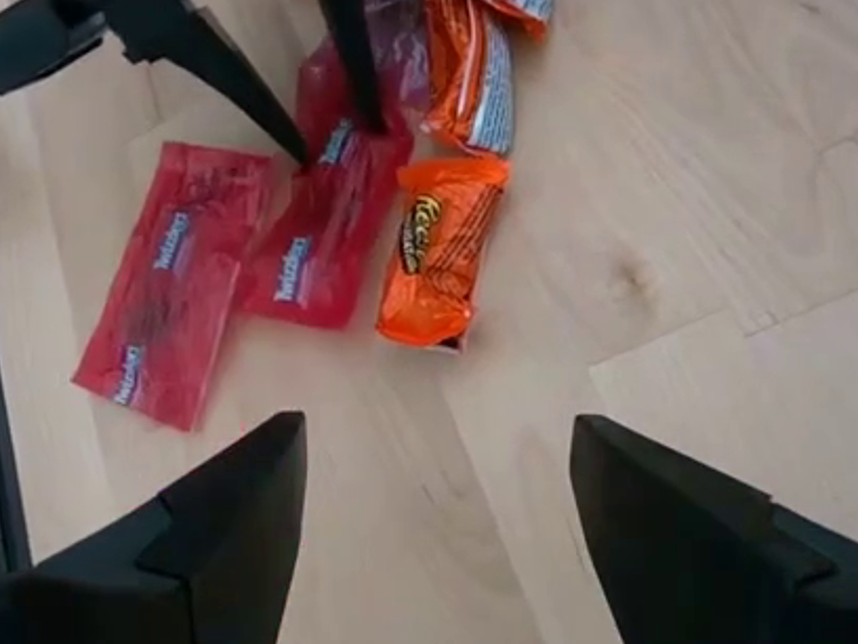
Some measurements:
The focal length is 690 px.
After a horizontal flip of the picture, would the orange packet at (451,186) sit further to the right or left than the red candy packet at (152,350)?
Left.
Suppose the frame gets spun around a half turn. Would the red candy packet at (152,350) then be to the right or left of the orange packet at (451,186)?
Right.
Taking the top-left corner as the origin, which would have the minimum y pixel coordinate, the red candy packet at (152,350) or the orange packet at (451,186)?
The orange packet.
